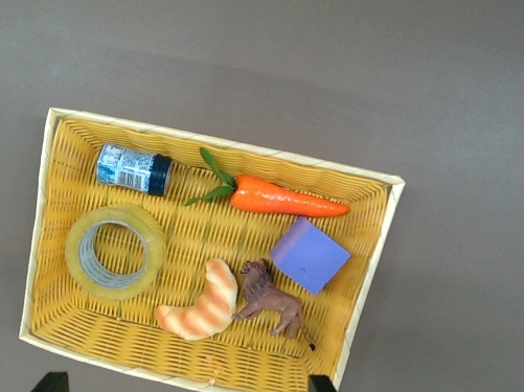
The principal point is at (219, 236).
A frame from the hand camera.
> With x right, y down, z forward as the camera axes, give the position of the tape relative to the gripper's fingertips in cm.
(-13.2, -0.6, 31.6)
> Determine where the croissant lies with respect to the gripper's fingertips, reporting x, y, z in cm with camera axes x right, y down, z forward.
(-2.0, 4.7, 33.7)
